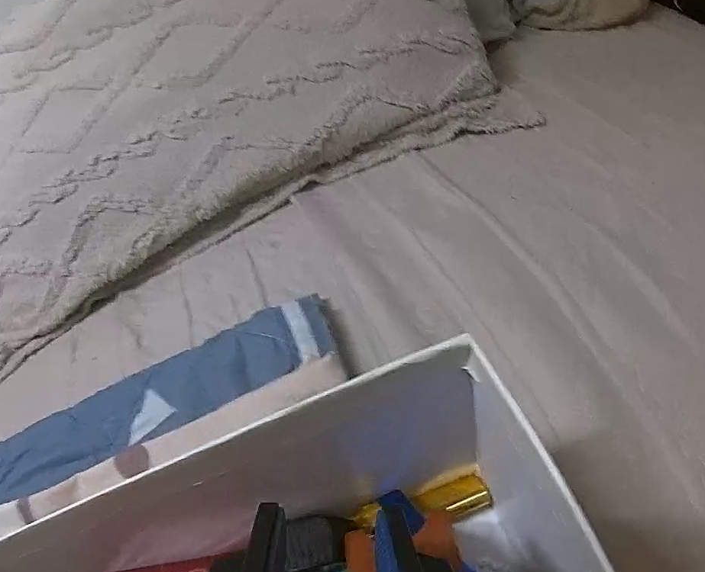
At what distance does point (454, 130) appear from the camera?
44.3cm

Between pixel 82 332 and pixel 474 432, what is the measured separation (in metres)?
0.386

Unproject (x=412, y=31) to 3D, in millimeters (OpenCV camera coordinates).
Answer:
(60, -262, 426)

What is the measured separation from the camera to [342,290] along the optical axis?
34.1cm

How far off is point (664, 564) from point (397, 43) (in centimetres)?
46.6

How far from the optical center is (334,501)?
0.603ft

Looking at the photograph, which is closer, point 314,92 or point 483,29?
point 314,92

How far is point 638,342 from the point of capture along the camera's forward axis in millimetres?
250

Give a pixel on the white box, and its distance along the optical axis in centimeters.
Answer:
(527, 446), 12.1 centimeters

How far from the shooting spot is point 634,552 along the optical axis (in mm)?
171

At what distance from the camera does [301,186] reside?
436 millimetres

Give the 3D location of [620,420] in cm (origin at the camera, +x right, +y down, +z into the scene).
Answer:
(14.8, 6.5, 22.1)

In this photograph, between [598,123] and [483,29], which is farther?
[483,29]

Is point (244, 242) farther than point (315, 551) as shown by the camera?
Yes

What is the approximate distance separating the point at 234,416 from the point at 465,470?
0.402 feet

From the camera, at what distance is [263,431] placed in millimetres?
143

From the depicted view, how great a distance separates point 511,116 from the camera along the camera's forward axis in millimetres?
446
